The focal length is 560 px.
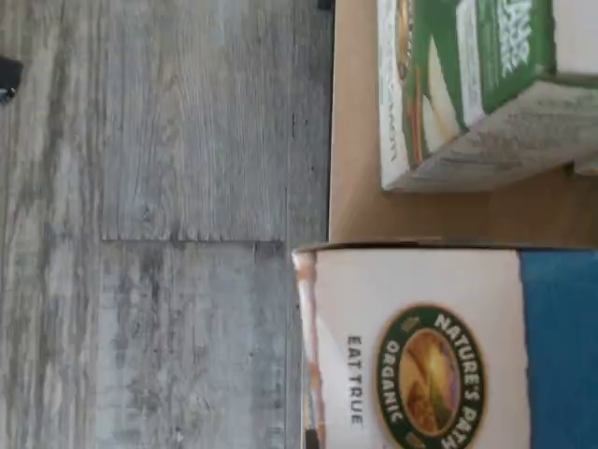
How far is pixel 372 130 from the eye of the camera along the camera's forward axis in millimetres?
329

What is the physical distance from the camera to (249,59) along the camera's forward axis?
16.26 inches

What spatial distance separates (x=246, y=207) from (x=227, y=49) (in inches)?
4.59

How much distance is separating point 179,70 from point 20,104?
0.118 meters

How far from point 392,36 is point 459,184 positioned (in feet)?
0.266

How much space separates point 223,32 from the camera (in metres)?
0.414

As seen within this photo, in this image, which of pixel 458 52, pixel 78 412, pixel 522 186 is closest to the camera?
pixel 458 52

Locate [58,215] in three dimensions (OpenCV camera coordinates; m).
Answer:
(-0.178, -0.014, 0.405)

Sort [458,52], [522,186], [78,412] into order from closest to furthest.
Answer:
[458,52] < [522,186] < [78,412]

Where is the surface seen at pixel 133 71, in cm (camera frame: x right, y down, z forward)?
(-12.6, -11.8, 41.2)

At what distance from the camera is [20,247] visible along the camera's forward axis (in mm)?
404

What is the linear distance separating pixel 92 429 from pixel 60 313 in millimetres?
84

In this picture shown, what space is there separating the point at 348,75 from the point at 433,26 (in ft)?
0.433

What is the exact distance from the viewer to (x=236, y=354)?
15.71 inches

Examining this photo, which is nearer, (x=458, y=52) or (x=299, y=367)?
(x=458, y=52)

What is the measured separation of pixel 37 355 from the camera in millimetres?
399

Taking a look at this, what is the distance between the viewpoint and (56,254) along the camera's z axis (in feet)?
1.322

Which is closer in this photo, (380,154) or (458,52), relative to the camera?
(458,52)

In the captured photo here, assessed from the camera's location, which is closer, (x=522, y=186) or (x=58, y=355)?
(x=522, y=186)

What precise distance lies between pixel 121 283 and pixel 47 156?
107mm

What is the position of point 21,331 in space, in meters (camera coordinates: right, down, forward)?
(-0.202, 0.068, 0.400)

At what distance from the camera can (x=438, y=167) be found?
9.41 inches

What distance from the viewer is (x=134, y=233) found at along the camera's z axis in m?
0.404
